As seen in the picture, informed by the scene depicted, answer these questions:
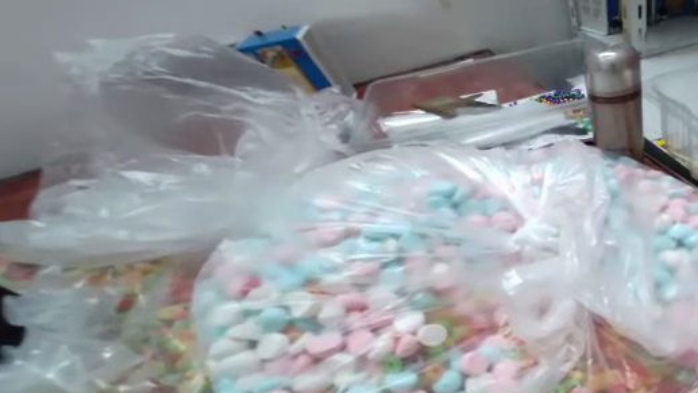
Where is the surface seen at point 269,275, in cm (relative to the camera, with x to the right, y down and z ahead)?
(-6.3, 9.2, 43.2)

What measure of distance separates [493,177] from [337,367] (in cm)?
27.1

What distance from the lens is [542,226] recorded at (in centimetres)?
37.9

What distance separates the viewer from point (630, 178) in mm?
400

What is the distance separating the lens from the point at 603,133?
0.476 meters

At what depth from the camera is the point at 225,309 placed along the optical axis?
0.421 metres

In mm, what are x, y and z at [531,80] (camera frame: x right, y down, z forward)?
(343, -324, 856)

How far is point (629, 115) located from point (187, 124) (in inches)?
21.79

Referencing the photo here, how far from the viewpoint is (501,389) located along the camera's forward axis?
0.324 metres

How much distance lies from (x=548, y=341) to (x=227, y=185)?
0.343 meters

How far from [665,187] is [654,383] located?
279mm

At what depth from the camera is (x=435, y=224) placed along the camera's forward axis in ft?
1.382

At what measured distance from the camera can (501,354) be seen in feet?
1.137

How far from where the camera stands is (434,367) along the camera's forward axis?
13.81 inches

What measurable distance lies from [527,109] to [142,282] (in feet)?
1.693

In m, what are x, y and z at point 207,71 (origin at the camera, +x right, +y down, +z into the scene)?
(-0.130, -0.173, 0.615)

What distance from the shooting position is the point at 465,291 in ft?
1.320
